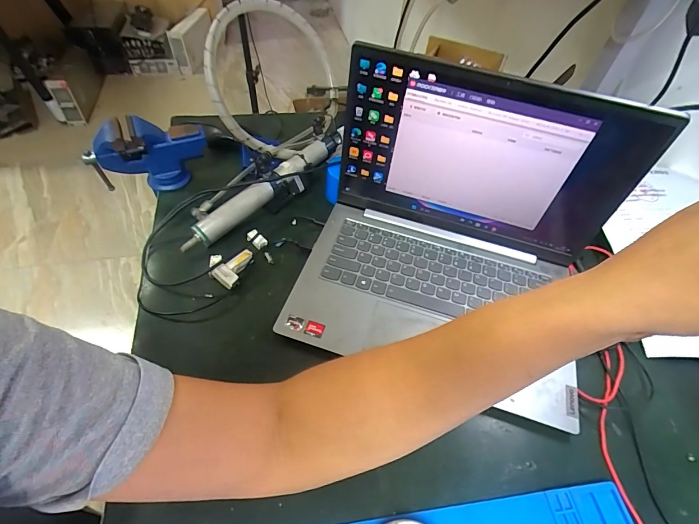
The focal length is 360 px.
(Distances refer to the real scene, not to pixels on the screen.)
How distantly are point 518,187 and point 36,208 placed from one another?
1.977 m

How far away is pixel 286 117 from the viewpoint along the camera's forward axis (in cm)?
70.0

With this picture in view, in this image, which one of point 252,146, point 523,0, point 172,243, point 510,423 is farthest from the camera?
point 523,0

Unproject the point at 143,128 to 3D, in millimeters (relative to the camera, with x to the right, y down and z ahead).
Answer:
(-273, -177, 482)

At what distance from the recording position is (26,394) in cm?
18.6

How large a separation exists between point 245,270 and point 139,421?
0.262 metres

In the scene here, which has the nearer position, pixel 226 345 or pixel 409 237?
pixel 226 345

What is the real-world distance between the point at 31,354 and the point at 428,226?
1.410ft

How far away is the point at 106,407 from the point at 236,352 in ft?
0.623

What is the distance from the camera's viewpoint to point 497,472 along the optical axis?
1.111 ft

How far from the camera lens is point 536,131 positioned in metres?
0.377

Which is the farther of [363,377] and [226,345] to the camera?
[226,345]

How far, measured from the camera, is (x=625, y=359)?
410 millimetres

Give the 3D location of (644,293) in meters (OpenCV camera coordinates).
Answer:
(0.142, 0.015, 0.176)

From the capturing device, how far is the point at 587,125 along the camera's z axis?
0.359 m

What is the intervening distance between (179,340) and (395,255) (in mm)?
274

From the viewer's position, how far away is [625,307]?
178 mm

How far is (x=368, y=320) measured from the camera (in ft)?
1.340

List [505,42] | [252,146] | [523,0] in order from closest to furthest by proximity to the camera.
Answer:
[252,146]
[523,0]
[505,42]

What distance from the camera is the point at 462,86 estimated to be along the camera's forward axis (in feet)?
1.205

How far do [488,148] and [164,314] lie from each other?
0.408m

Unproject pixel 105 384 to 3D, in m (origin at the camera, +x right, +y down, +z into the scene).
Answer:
(-0.143, 0.072, 0.213)

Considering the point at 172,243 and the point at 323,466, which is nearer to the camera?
the point at 323,466
